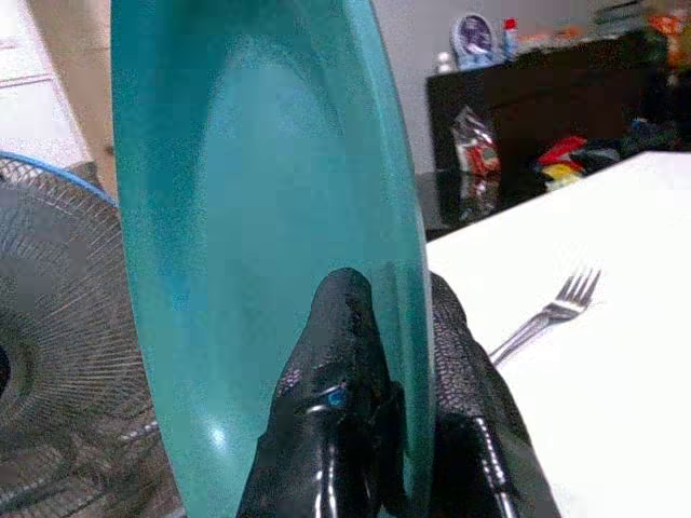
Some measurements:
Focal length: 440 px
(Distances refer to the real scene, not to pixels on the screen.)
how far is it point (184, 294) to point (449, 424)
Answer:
17.1 cm.
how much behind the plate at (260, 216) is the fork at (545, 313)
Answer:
23.8 cm.
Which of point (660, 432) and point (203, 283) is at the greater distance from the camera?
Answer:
Point (660, 432).
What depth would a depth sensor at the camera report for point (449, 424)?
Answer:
6.0 cm.
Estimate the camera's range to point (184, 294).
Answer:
20.5 cm.
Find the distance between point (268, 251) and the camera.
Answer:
14.3 cm.
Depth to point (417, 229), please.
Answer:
6.0 cm.
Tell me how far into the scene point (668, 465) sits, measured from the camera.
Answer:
23.2 cm.
